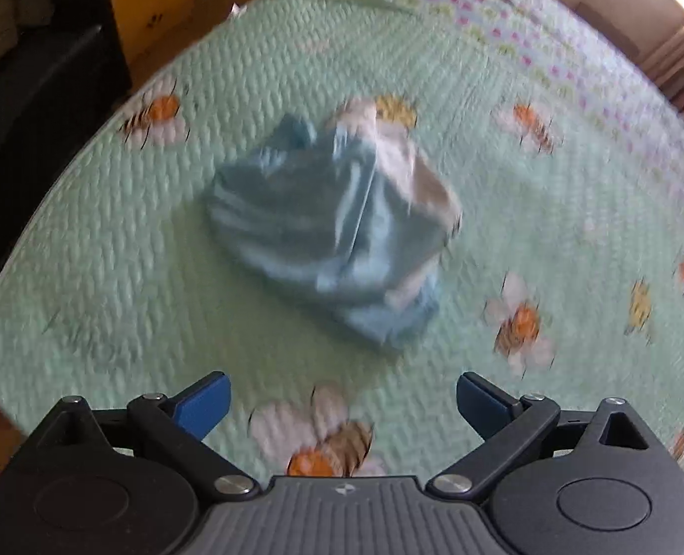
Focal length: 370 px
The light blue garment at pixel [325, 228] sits 39 cm from the camera.
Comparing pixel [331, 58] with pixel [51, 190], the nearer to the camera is pixel [51, 190].
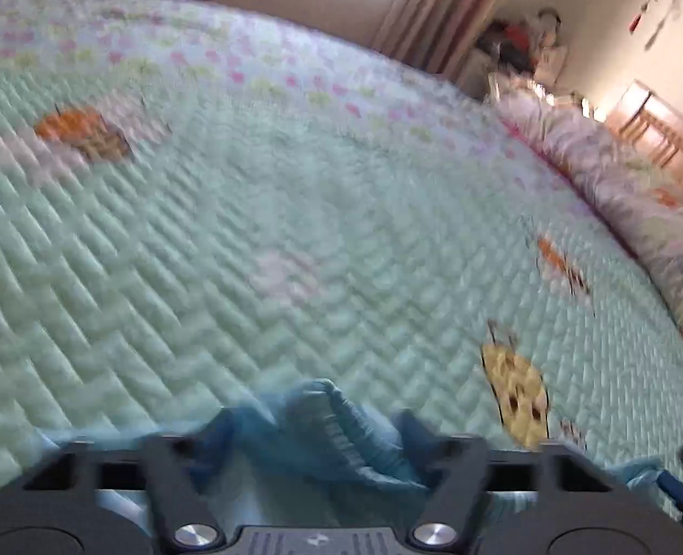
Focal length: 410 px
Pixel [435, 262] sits 35 cm from the camera.
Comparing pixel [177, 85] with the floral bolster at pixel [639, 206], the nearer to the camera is pixel [177, 85].
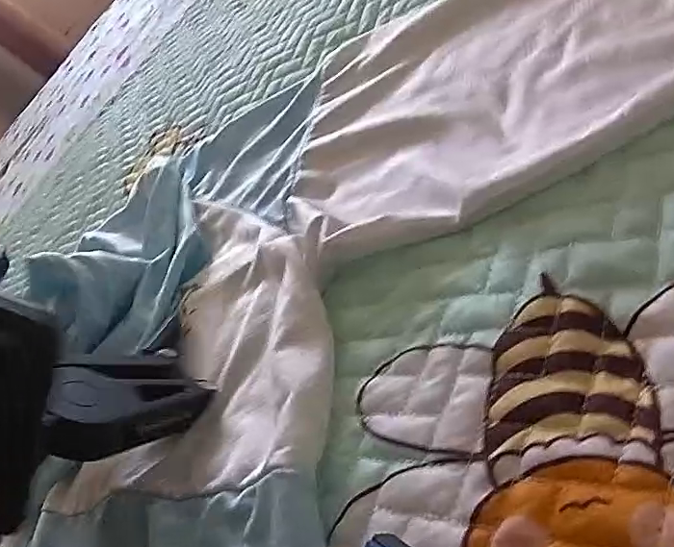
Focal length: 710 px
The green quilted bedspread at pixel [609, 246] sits 21 cm from the camera.
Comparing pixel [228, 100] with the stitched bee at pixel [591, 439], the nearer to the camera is the stitched bee at pixel [591, 439].
